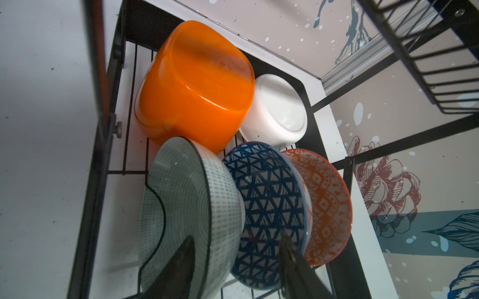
[request] left/right distance from the fingertips to the orange bowl located at (197, 86)
Use cm. A rough figure will do. Spell it out.
[reply] left by three centimetres
[request] how far do the fingers have to go forward to get to the orange bowl located at (197, 86)
Use cm. A rough figure will do. Spell it out.
[reply] seven centimetres
